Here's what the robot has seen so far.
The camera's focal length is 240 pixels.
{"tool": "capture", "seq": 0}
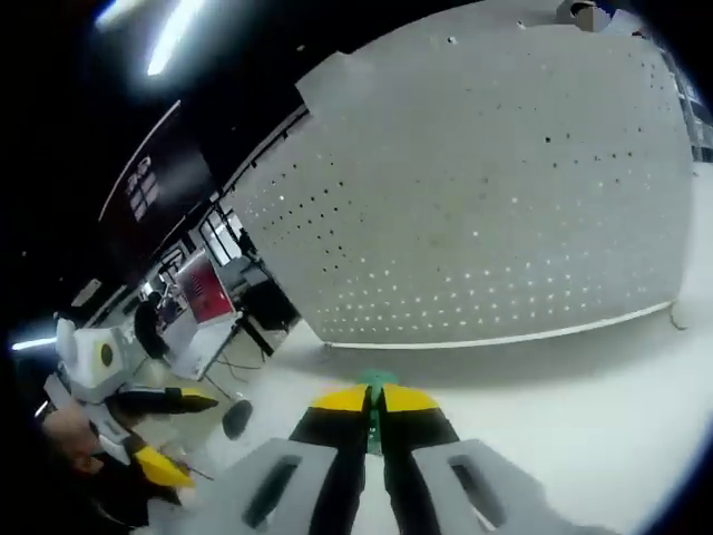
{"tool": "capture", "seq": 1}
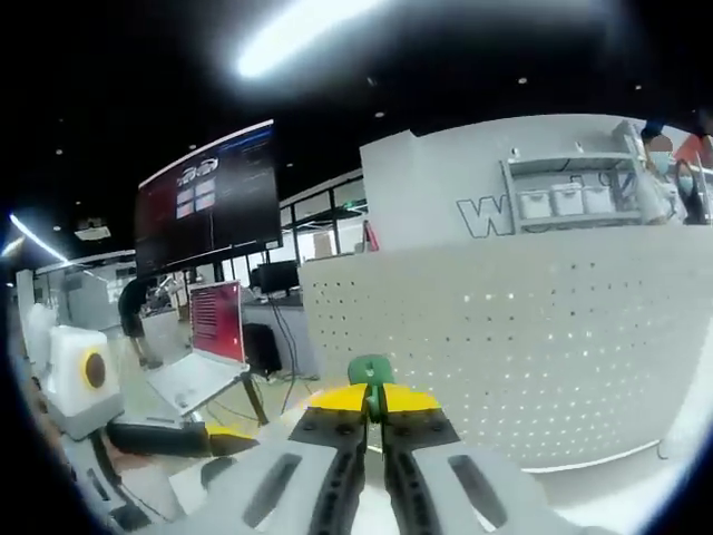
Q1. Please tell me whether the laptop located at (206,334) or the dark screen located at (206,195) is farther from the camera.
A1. the laptop

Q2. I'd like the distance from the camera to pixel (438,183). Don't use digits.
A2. one hundred three inches

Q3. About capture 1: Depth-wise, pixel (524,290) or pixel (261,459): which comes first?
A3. pixel (261,459)

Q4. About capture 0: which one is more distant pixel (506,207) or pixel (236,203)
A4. pixel (236,203)

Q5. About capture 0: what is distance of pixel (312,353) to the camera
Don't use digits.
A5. twenty inches

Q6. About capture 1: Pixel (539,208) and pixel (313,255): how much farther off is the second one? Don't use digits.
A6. one hundred sixteen inches

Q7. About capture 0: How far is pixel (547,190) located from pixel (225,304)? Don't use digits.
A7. thirty-one inches

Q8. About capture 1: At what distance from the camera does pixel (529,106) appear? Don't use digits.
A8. sixty-eight inches

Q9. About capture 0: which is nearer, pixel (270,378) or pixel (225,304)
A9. pixel (270,378)

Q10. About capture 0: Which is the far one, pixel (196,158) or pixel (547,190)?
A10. pixel (196,158)

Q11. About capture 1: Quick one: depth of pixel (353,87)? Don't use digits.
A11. seventy-three inches

